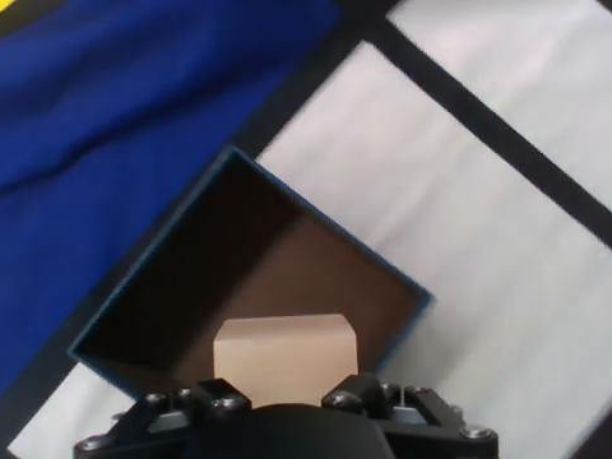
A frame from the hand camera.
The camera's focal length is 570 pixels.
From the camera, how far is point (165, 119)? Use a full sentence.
In this image, the depth of point (165, 119) is roughly 43.7 cm.
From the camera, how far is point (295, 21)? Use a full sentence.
Looking through the camera, point (295, 21) is about 44.5 cm away.
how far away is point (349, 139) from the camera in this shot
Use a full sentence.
Seen from the camera, point (349, 139) lies at a depth of 44.5 cm.
